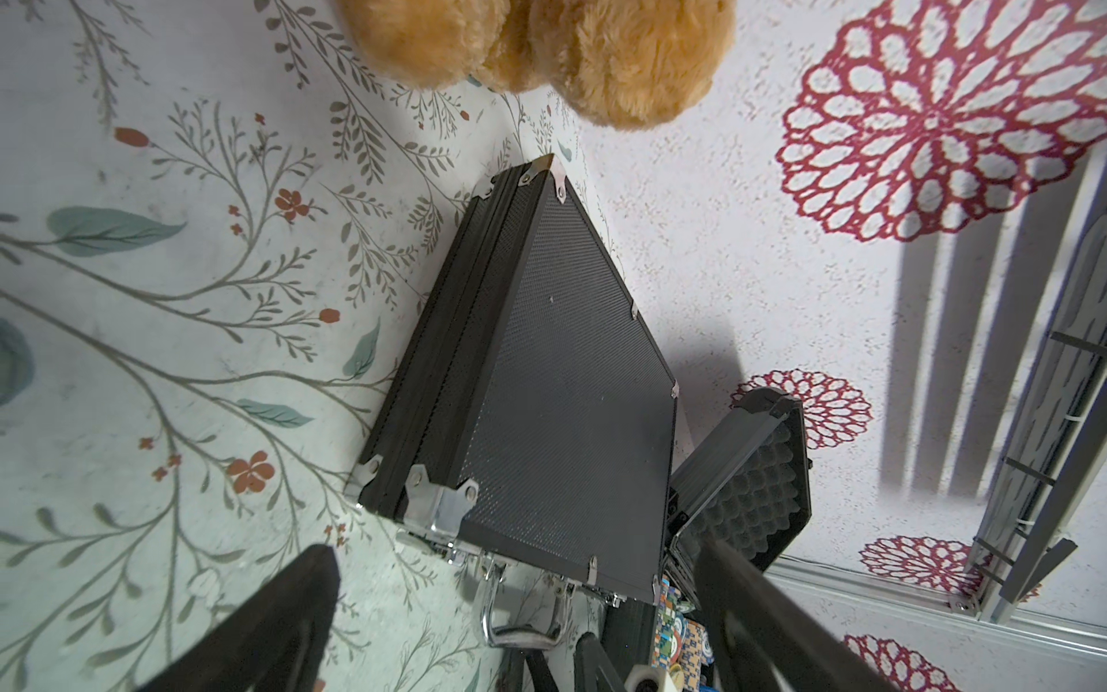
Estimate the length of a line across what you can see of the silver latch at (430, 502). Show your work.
Physical size ≈ 2.4 cm
Edges: (407, 495), (466, 513)
Apparent size = √((466 − 407)² + (513 − 495)²) = 62 px
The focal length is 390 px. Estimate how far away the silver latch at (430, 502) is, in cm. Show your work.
Depth = focal length × physical size ÷ apparent size = 390 × 2.4 ÷ 62 = 15.1 cm
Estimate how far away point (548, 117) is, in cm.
33.2
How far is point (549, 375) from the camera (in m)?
0.212
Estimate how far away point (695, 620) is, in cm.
50.3
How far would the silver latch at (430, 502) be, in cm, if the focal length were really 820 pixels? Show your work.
Depth = focal length × physical size ÷ apparent size = 820 × 2.4 ÷ 62 = 31.7 cm
